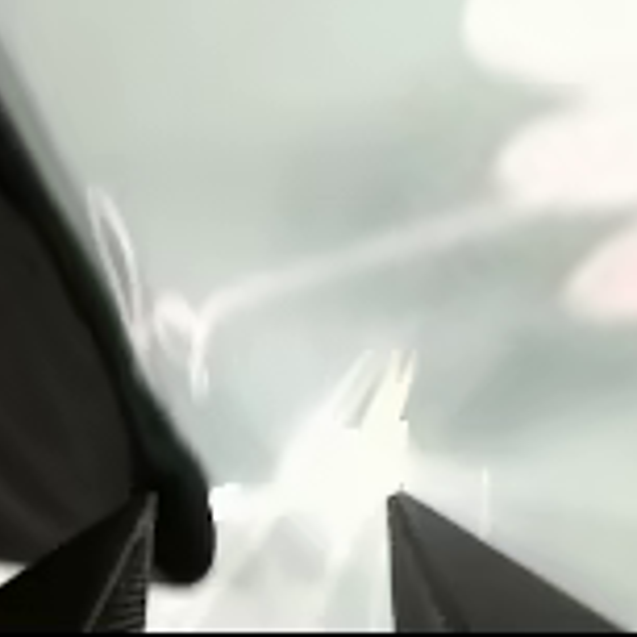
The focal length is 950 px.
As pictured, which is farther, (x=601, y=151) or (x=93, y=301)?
(x=93, y=301)

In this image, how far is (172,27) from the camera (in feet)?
0.517

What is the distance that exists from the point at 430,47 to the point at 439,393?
65 mm

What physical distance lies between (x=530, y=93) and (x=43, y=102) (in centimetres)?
9.2

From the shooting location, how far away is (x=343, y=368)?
184 millimetres

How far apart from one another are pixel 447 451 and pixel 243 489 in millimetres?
56

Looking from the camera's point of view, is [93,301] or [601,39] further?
[93,301]

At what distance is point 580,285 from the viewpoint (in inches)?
6.01

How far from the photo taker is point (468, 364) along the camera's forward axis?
17.1 centimetres

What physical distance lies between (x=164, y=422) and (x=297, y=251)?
0.066m

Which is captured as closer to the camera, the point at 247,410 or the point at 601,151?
the point at 601,151

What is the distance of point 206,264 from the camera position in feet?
0.606

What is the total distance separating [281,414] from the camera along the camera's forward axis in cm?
20.0

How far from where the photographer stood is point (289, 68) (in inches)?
6.01

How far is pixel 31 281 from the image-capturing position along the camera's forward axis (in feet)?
0.692

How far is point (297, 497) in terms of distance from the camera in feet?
0.699

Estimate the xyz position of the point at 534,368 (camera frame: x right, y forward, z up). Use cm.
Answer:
(3.7, 16.5, -0.9)

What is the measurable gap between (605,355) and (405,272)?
0.116 feet

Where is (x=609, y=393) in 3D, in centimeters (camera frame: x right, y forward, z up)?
(4.8, 16.2, -1.3)

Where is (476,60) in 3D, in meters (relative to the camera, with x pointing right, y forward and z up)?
(0.023, 0.139, 0.037)

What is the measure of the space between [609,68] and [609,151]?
12 mm
